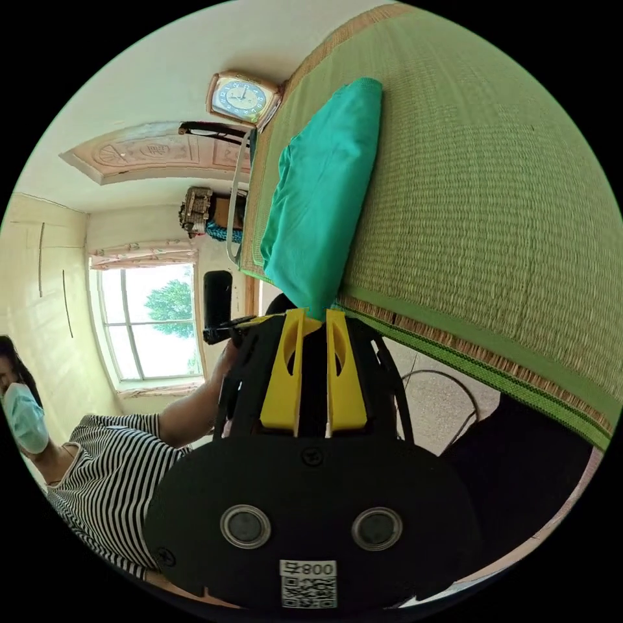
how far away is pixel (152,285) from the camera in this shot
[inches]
about 96.5 in
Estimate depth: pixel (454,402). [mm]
about 563 mm
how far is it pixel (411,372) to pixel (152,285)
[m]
about 3.836 m
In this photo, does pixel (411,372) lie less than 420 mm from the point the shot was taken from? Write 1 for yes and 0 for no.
0
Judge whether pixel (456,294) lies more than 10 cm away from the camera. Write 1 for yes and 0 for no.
1
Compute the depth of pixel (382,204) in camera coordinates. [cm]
about 18.9 cm
